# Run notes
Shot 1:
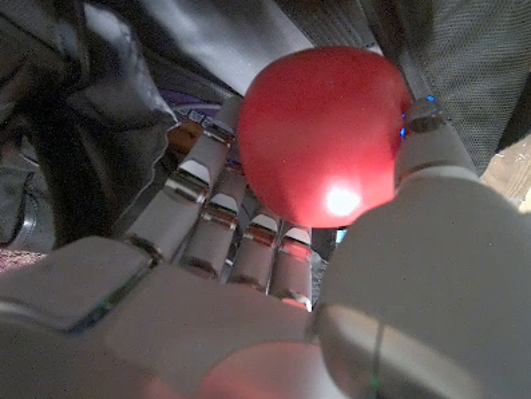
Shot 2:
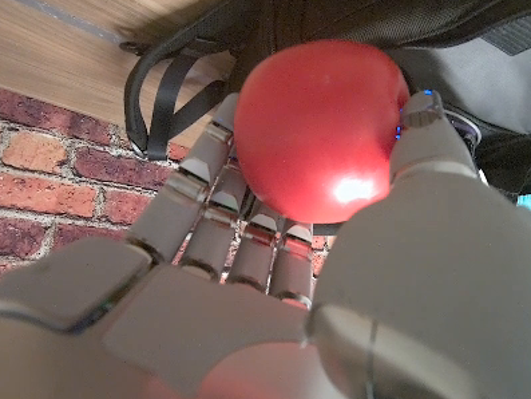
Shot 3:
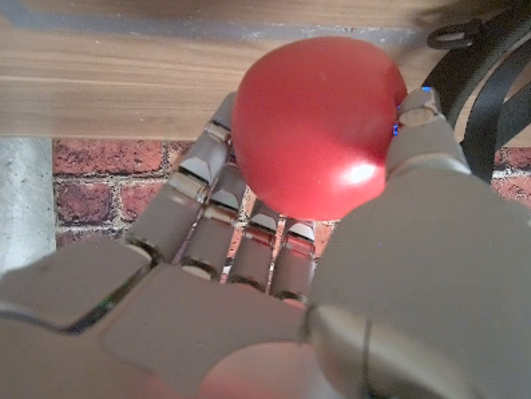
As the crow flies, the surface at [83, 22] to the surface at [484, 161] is 12.4 inches.
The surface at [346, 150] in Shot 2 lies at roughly 4.0 inches from the camera.
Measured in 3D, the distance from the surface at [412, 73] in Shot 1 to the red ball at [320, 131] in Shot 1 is 2.5 inches.
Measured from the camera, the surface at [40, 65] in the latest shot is 10.5 inches away.
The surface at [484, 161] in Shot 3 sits 9.3 inches from the camera.
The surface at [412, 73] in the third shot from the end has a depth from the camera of 5.2 inches.
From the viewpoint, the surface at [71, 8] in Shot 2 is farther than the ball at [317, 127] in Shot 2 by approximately 9.1 inches.
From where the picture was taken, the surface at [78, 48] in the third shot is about 9.6 inches away.
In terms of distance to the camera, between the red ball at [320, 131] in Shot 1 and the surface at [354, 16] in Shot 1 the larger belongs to the surface at [354, 16] in Shot 1.
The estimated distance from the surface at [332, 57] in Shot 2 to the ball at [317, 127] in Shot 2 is 1.0 inches.
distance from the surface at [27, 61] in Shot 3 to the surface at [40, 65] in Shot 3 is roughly 0.4 inches
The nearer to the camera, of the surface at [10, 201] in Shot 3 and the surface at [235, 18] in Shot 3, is the surface at [235, 18] in Shot 3.
